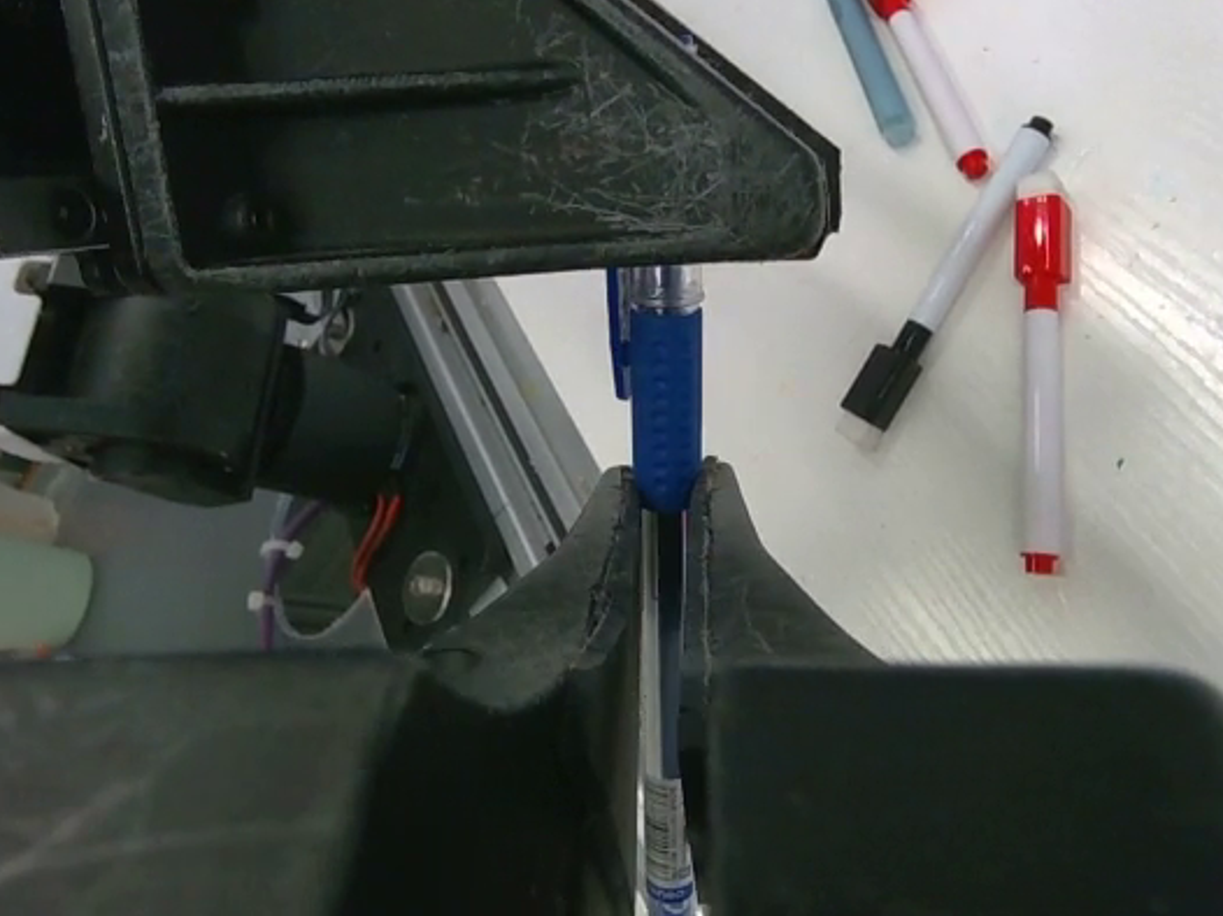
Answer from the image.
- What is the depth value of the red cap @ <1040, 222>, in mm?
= 253
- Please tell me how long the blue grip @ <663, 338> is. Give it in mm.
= 29
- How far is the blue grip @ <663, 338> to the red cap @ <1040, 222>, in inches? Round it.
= 7
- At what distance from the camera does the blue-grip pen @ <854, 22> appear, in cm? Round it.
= 32
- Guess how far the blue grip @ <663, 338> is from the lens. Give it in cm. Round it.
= 13
